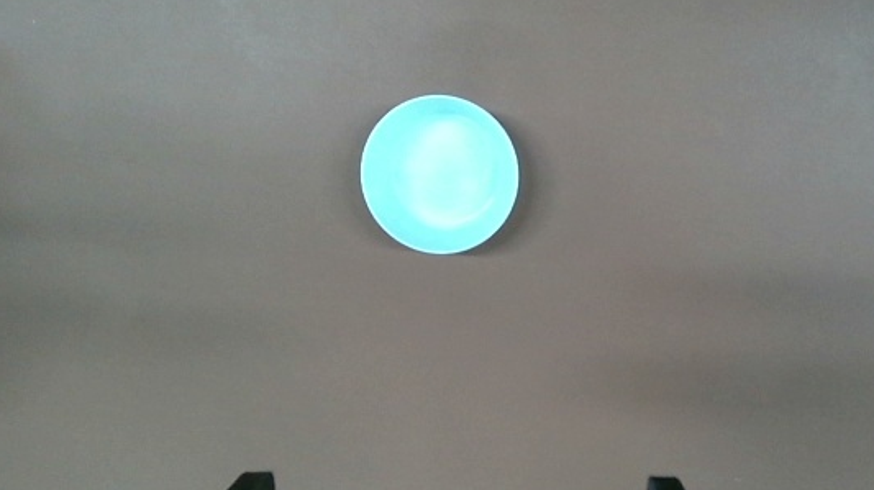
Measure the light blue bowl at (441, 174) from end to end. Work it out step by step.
Actual size ≈ 12.2 cm
Edge pixels: (440, 95), (440, 254)
Apparent size = 254 - 95 = 159 px
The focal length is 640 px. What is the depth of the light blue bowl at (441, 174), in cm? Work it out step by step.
Depth = focal length × actual size / apparent size = 640 × 12.2 / 159 = 49.1 cm
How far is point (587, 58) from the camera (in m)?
0.499
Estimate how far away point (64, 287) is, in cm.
55.9
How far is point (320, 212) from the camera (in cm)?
53.4
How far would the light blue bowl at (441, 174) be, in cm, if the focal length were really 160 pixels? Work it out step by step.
Depth = focal length × actual size / apparent size = 160 × 12.2 / 159 = 12.3 cm
